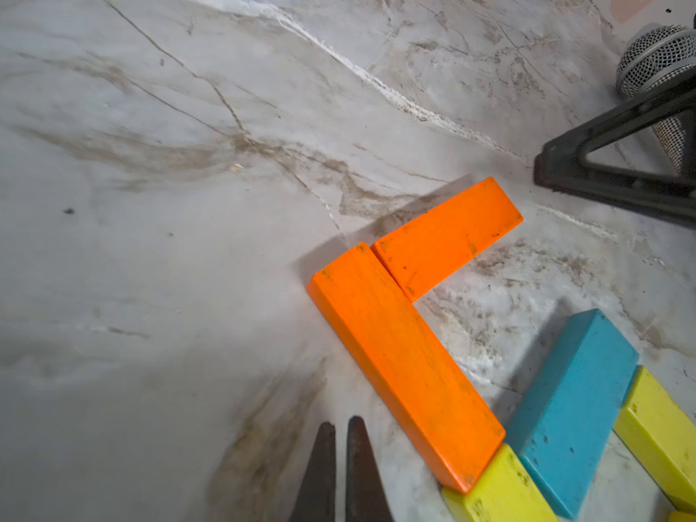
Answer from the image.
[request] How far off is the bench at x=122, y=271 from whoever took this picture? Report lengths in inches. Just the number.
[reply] 4.0
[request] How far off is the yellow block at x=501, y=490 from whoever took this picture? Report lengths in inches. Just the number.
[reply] 4.1
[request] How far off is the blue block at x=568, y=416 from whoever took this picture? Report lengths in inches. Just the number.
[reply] 5.0
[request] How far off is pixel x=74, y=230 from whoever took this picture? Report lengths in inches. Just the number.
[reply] 4.0
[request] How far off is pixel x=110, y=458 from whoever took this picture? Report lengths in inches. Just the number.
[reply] 3.2
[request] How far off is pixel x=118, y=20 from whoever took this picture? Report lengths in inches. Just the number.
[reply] 5.5
